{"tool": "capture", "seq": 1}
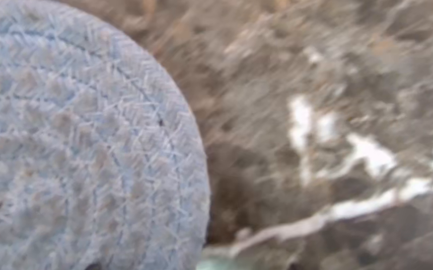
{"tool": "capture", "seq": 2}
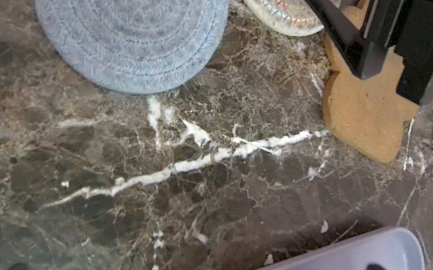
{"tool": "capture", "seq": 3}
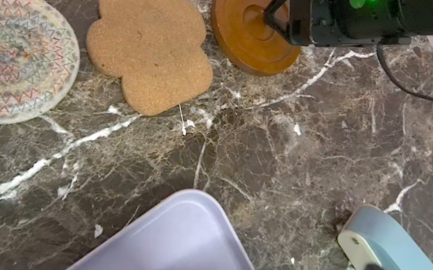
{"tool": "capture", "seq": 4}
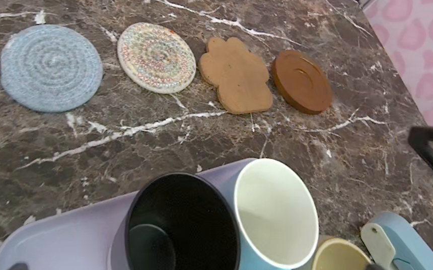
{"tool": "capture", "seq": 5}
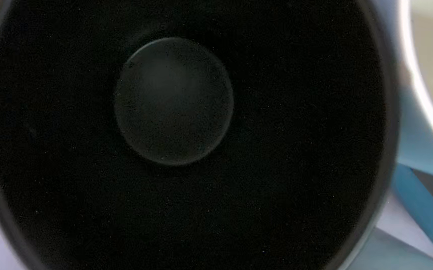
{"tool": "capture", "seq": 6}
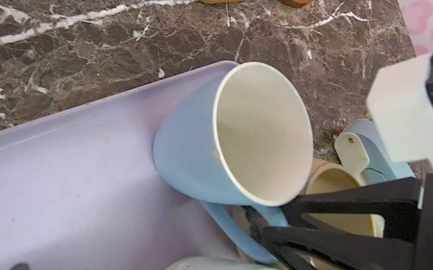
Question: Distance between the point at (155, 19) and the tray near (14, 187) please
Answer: That's roughly 0.174 meters.

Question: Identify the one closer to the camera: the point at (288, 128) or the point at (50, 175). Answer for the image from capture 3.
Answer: I'd say the point at (50, 175).

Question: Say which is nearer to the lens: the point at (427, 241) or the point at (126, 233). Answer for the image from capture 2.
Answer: The point at (126, 233) is in front.

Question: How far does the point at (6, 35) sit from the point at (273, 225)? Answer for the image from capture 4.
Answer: The distance is about 0.340 meters.

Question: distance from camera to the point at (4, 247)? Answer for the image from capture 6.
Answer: That's 0.209 meters.

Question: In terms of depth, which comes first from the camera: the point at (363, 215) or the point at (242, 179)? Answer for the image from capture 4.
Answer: The point at (242, 179), it seems.

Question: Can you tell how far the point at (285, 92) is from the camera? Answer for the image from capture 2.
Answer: Its depth is about 0.233 meters.

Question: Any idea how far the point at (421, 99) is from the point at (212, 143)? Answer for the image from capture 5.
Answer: It's about 0.094 meters.

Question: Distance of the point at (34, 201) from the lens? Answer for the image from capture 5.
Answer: About 0.074 meters from the camera.

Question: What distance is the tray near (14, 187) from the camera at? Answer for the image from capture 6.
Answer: 0.216 meters.

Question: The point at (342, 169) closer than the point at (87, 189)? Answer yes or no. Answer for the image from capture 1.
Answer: no

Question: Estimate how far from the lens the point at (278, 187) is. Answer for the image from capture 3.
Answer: Looks like 0.344 meters.

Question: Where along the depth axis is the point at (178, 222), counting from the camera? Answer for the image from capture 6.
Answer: Estimated at 0.283 meters.

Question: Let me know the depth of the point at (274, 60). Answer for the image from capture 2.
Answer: Around 0.227 meters.

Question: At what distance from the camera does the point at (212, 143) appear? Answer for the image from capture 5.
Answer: Maybe 0.156 meters.

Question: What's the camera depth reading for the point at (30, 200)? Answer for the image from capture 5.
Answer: Maybe 0.073 meters.

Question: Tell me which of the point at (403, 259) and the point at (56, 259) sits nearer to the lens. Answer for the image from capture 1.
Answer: The point at (56, 259), I think.

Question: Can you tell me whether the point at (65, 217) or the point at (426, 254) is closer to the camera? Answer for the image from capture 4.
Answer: The point at (65, 217) sits closer.

